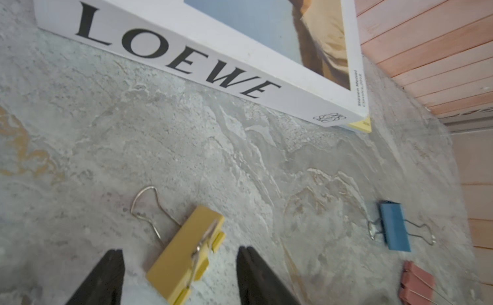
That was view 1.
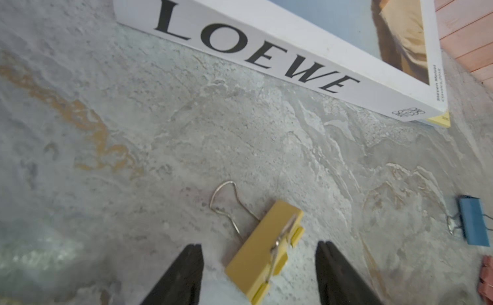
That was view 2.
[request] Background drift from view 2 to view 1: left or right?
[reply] left
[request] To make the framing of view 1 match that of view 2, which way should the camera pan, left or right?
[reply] left
